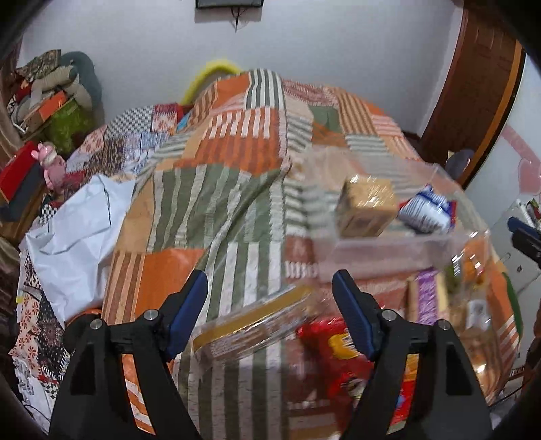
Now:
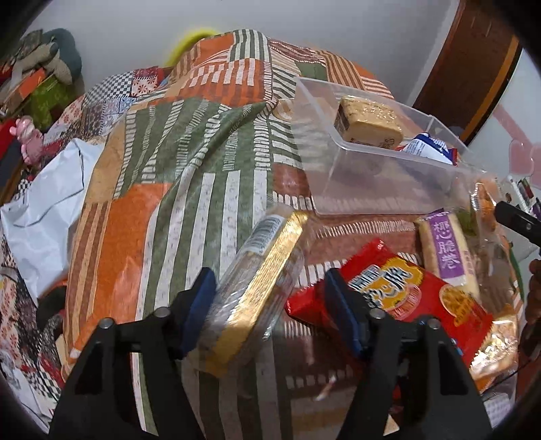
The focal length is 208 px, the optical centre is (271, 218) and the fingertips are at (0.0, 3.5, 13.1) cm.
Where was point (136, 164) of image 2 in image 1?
[167, 225]
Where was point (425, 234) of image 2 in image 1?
[412, 293]
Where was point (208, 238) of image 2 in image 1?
[234, 301]
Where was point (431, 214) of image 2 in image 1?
[422, 274]
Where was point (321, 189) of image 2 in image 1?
[325, 256]
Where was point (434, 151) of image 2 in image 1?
[432, 210]
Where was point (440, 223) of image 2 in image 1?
[426, 284]
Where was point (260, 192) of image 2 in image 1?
[275, 263]
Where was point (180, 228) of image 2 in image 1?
[210, 289]
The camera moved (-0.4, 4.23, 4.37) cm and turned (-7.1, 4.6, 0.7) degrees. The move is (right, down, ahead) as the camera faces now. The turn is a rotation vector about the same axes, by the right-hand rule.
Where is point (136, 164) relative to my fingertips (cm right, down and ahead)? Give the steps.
In image 1: (167, 225)
Lens distortion: too large to triangulate
Depth ≈ 19.5 cm
Right of the camera ≈ -15.3 cm
Down from the camera ≈ -6.1 cm
Offset = (right, down, depth) − fingertips = (-15.3, -6.1, 19.5) − (0.0, 3.5, 13.1) = (-15.3, -9.6, 6.4) cm
Is that point where the fingertips would close? no
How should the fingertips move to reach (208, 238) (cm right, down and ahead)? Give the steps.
In image 1: (234, 301)
Lens distortion: too large to triangulate
Depth ≈ 15.2 cm
Right of the camera ≈ -4.8 cm
Down from the camera ≈ 1.5 cm
Offset = (right, down, depth) − fingertips = (-4.8, 1.5, 15.2) − (0.0, 3.5, 13.1) = (-4.8, -2.0, 2.1) cm
Is that point where the fingertips would close? no
